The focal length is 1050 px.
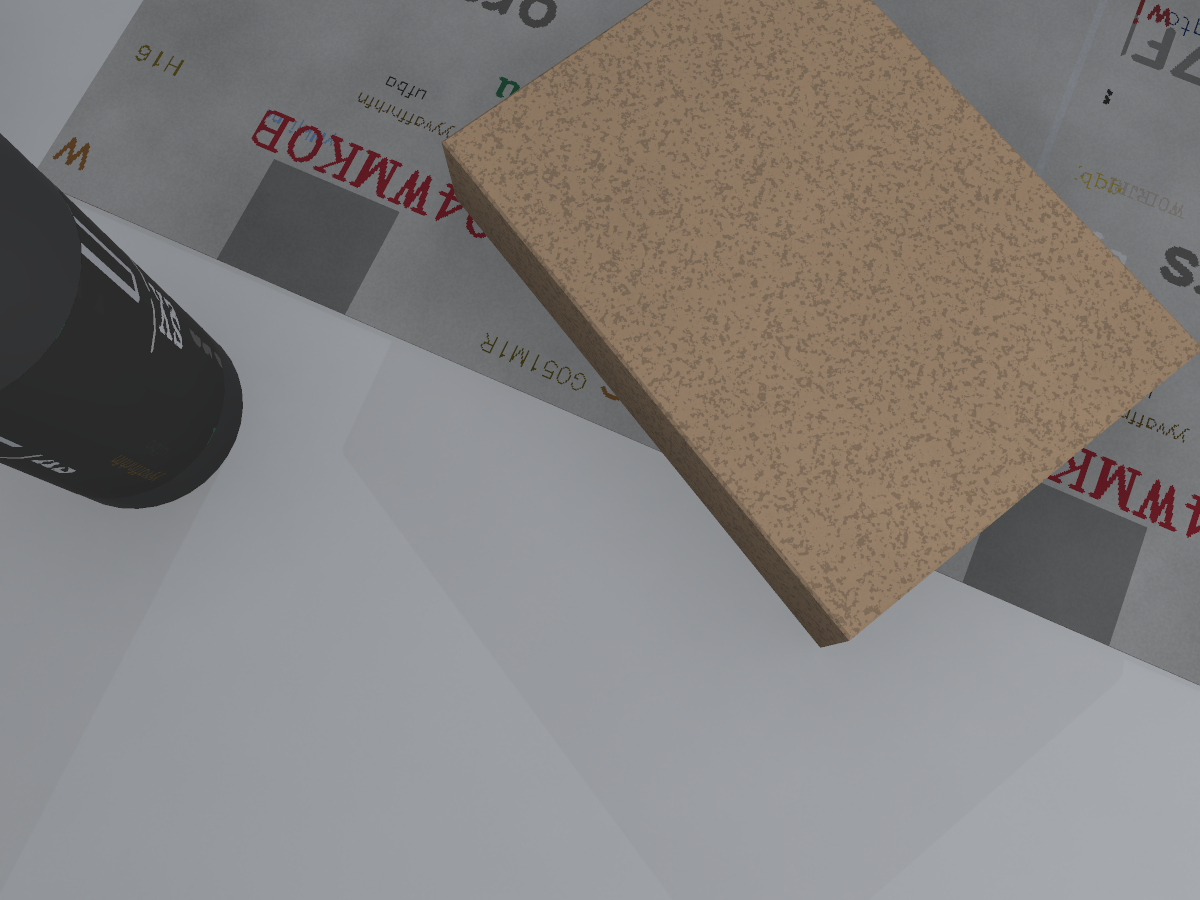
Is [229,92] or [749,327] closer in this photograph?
[749,327]

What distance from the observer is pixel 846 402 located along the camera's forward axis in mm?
253

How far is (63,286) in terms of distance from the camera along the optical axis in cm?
18.9

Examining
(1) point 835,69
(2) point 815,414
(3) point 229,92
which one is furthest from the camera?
(3) point 229,92

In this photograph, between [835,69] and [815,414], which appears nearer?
[815,414]

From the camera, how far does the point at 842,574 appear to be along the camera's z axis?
0.244m

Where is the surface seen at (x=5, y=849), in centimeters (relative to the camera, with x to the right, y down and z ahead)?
(-14.7, 9.9, 25.9)

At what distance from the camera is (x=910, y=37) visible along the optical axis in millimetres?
314

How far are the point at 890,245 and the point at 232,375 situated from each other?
17.5 centimetres

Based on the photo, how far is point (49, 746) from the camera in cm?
26.5

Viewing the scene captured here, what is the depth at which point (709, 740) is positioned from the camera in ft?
0.876

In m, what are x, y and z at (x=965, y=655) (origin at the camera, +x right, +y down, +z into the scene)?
(0.095, 0.053, 0.273)

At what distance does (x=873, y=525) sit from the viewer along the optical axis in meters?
0.246

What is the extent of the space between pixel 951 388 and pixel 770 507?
0.054 m

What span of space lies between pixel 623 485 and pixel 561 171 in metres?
0.083

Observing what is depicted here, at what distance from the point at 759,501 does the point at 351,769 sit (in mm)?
122

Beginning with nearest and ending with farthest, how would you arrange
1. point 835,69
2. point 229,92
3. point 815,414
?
point 815,414 → point 835,69 → point 229,92

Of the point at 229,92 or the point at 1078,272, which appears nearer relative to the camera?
the point at 1078,272

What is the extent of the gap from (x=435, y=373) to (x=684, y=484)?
0.075 m

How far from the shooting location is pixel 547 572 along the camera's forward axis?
27.6 cm

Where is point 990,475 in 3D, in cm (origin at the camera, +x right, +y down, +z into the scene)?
(9.3, 0.6, 25.0)

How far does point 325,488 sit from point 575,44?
150 millimetres

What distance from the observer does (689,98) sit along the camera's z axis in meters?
0.272
